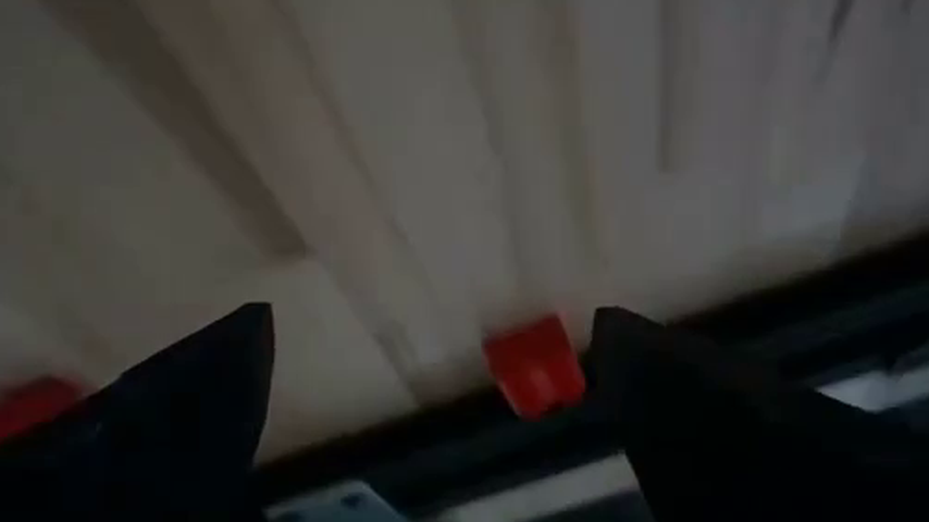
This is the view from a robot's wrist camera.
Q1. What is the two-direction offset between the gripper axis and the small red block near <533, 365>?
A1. Right by 4.8 cm, then down by 7.7 cm

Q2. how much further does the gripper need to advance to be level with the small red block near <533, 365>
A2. ~10.4 cm

